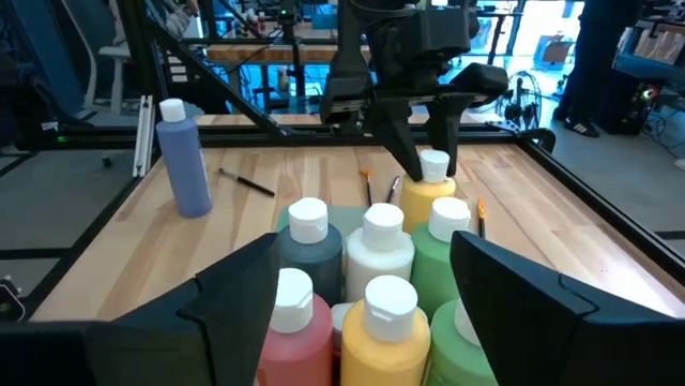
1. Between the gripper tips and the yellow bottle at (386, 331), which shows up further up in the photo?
The gripper tips
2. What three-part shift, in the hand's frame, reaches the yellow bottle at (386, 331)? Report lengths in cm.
Right 1.3 centimetres, down 7.3 centimetres, forward 4.4 centimetres
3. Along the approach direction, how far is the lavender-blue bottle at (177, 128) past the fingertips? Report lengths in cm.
33.6 centimetres
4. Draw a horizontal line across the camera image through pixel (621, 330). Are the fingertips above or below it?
Above
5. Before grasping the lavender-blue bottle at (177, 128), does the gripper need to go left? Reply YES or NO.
YES
